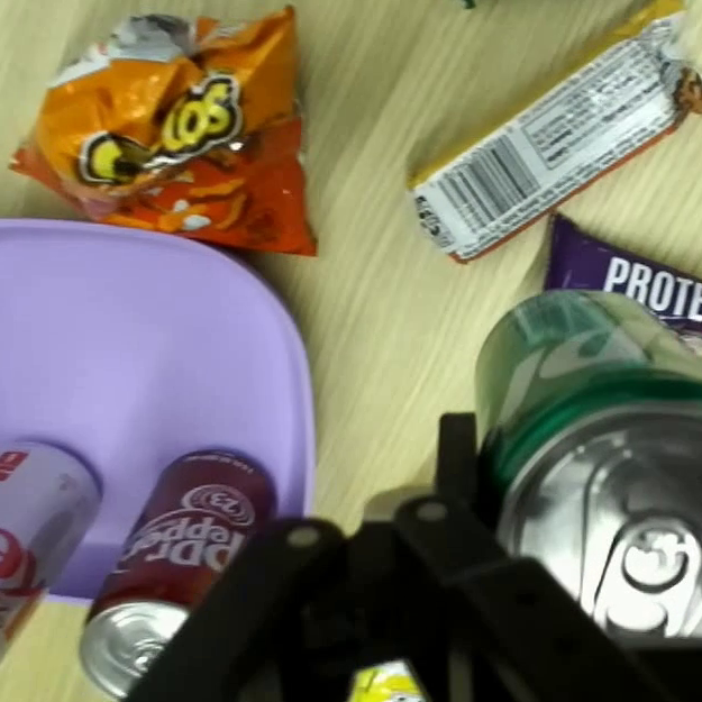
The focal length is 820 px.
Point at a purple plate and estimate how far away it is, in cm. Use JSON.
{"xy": [90, 336], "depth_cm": 36.5}
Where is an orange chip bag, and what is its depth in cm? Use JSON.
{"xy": [165, 139], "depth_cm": 27.2}
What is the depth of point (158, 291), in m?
0.356
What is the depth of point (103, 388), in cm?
37.5
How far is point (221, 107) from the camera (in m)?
0.265
